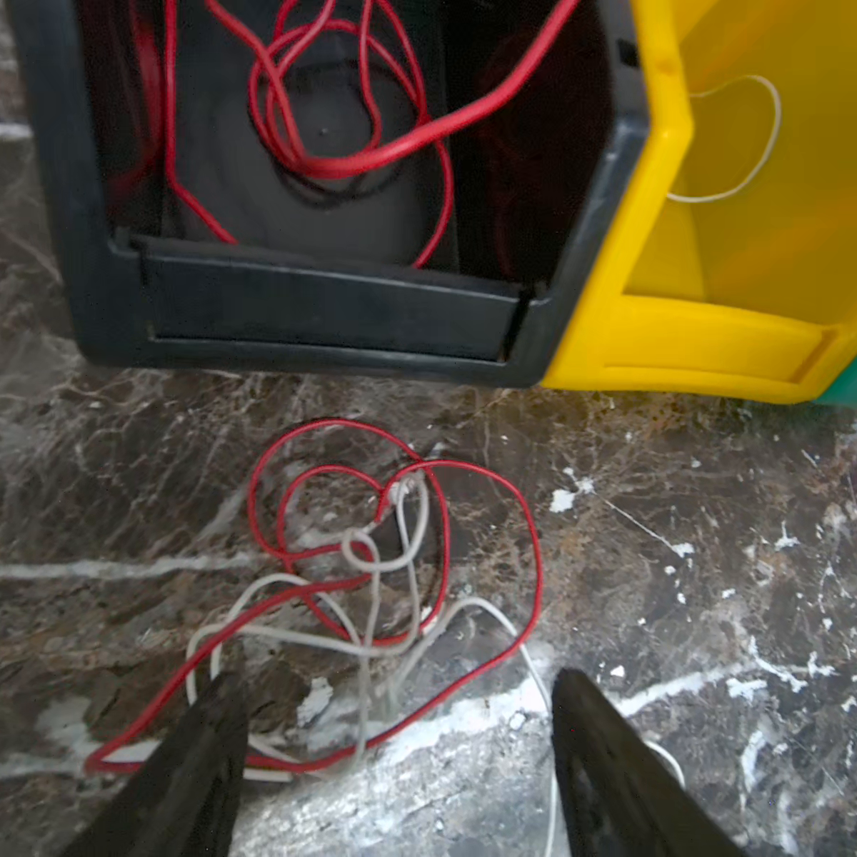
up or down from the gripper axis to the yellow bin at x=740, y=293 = up
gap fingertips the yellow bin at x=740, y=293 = 202 millimetres
